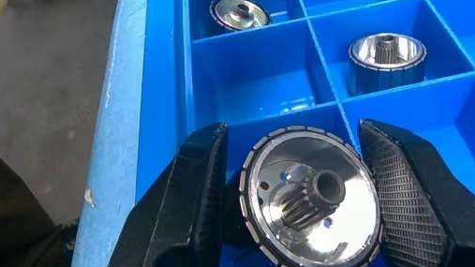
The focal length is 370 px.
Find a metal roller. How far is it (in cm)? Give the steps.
Pixel: (385, 60)
Edge pixels: (350, 68), (426, 51)
Apparent size = sqrt((426 - 350)**2 + (68 - 51)**2) = 78 px
True size ~ 3.4 cm
Distance from the camera = focal length * true size / apparent size = 370 * 3.4 / 78 = 16.1 cm
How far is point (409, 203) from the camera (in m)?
0.073
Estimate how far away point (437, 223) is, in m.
0.063
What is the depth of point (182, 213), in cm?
6.6
